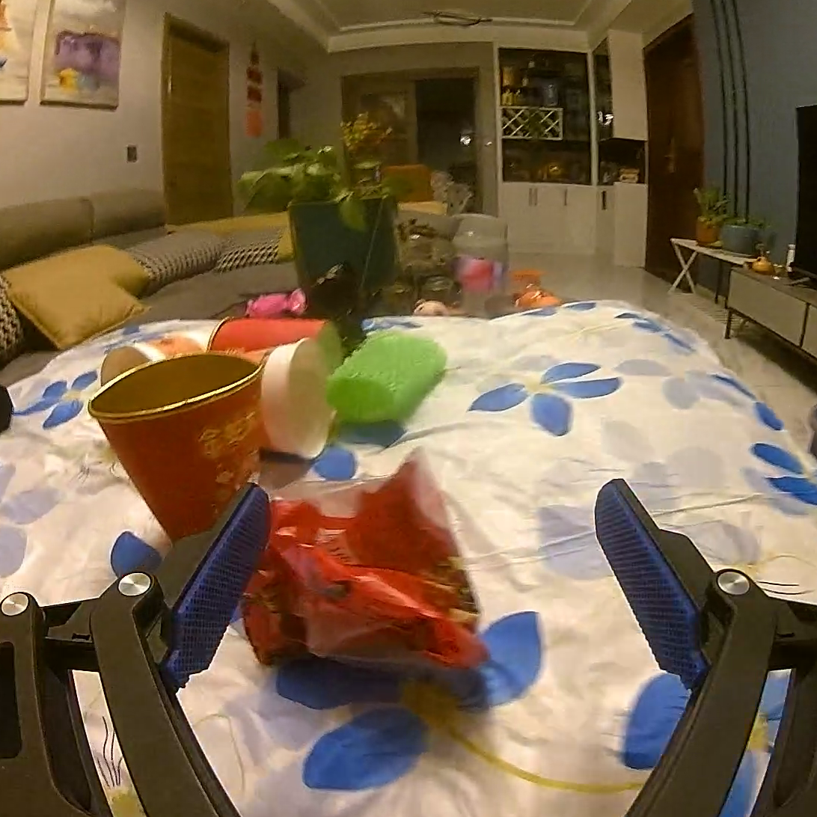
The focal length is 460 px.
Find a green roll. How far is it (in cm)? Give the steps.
Location: (385, 378)
Endpoints: (349, 354), (416, 409)
Apparent size = √((416 − 349)² + (409 − 354)²) = 87 px
True size ≈ 6.0 cm
Distance from the camera = focal length × true size ÷ apparent size = 460 × 6.0 ÷ 87 = 31.7 cm
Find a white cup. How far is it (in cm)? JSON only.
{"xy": [299, 405], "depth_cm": 25.5}
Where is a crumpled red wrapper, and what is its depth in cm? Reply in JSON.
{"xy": [359, 592], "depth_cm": 12.8}
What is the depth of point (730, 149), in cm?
235.1
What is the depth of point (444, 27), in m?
3.974
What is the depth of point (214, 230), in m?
2.275
